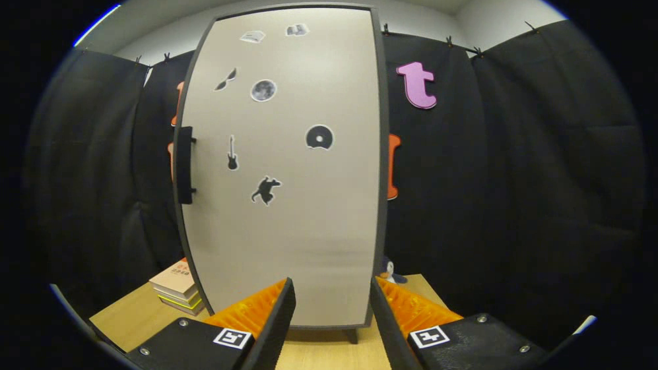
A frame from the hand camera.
So how far away from us is the shoe cabinet at <286, 163> in this picture? I need it in centimeters. Leave out the unit.

32.2

What's the distance from my viewpoint to the dark vertical handle at <186, 165>? I need it in centimeters. Leave out the unit.

28.1

Where along the depth axis is the guitar at <231, 154>, counting from the camera? I need it in centimeters. Leave out the unit.

31.4

What is the depth value of the disc at <319, 137>? I need it in centimeters. Leave out the unit.

32.1

Tell me how far into the scene the point at <286, 138> sits, measured from the camera. I need it in centimeters. Leave out the unit.

31.8

From where this photo was taken, how far away is the point at <224, 150>? I need it in centimeters. Leave out the unit.

31.2

